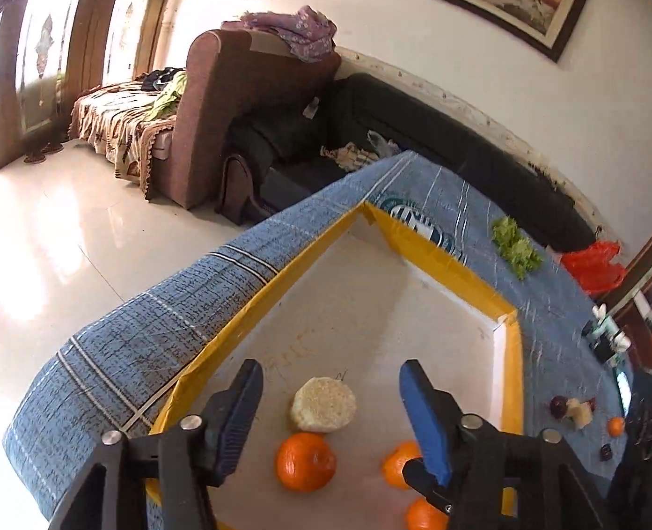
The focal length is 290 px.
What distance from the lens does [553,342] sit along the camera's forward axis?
343 millimetres

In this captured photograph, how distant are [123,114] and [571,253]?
8.224ft

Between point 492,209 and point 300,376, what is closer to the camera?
point 300,376

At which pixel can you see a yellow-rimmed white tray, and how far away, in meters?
(460, 279), 0.309 meters

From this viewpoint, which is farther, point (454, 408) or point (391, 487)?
point (391, 487)

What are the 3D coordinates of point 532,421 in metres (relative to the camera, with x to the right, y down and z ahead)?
(0.237, 0.172, 0.228)

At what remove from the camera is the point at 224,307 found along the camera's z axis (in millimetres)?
199

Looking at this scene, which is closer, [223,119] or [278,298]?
[278,298]

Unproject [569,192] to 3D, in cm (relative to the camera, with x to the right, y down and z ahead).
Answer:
(147.7, -49.0, 125.2)

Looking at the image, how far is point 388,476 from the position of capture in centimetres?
14.6

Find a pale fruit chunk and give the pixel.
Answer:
[581, 413]

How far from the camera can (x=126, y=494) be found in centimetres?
4.2

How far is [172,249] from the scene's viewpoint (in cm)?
118.8

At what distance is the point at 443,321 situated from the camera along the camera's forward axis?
0.286 m

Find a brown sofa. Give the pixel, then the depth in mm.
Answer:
(239, 106), 1126 mm

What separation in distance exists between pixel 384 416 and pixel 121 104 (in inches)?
82.25

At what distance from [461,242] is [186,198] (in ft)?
4.237

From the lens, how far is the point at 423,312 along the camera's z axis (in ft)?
0.930

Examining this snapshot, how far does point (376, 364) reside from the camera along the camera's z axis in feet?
0.717

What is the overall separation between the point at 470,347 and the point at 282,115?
1360 mm
